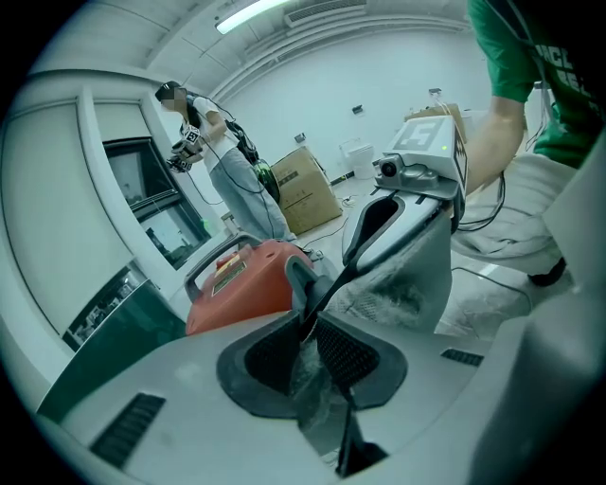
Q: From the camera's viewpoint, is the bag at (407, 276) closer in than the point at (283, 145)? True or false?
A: True.
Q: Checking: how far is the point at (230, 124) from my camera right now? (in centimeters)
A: Around 72.9 cm.
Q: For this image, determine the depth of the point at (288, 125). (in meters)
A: Around 2.065 m.
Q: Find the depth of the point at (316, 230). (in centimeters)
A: Around 127.2 cm.
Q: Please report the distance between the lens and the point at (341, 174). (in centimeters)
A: Around 246.1 cm.
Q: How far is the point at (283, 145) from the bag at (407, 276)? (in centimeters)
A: Around 280.2 cm.
